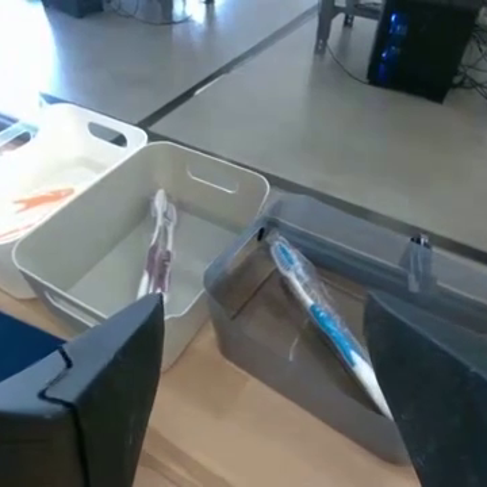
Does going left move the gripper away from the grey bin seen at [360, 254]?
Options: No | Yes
Yes
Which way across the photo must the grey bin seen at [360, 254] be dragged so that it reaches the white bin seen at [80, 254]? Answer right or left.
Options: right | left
left
